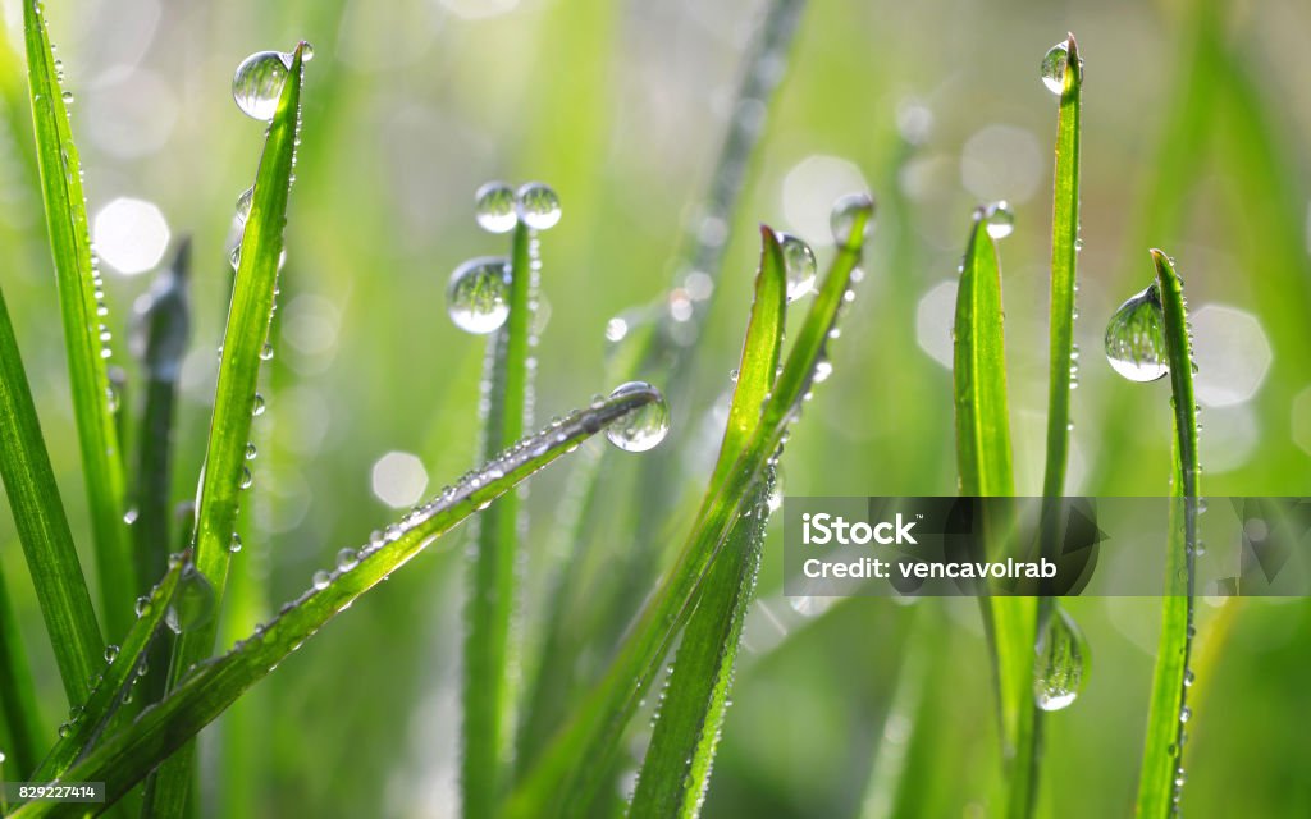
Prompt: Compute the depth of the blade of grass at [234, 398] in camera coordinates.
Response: roughly 7.8 centimetres

